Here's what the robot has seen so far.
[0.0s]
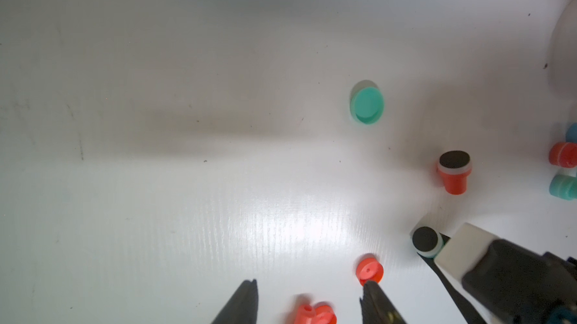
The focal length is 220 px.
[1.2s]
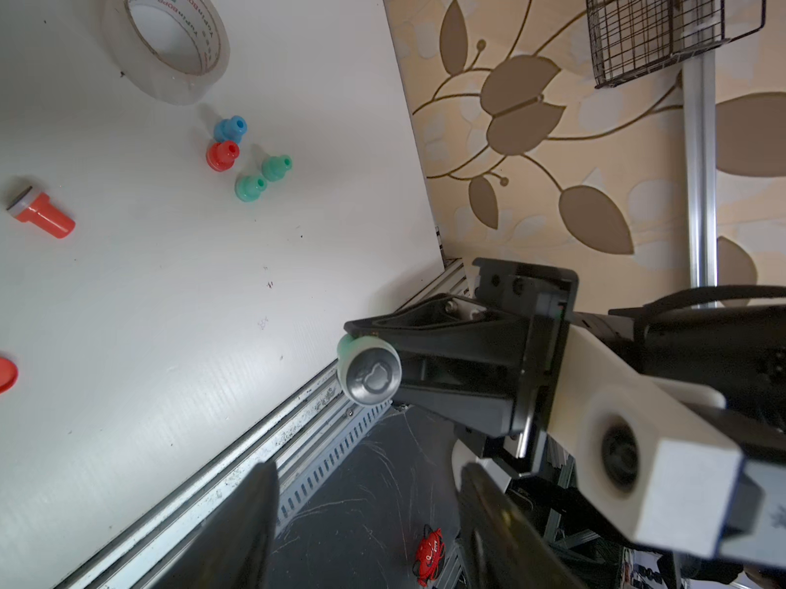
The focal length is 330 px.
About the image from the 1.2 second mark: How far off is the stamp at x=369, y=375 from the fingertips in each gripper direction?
left: 0.0 inches / up: 0.0 inches / forward: 1.7 inches
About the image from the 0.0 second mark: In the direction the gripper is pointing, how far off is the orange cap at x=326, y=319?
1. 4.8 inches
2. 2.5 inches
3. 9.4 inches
2.
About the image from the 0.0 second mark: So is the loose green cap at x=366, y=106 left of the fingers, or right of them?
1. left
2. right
2.
